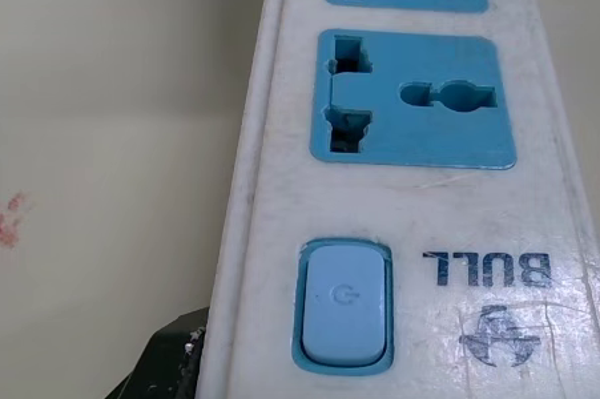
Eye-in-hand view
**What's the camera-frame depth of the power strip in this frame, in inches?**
2.7

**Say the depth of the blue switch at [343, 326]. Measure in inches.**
2.7

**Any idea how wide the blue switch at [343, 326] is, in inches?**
0.4

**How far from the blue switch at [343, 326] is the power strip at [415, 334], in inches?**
0.4

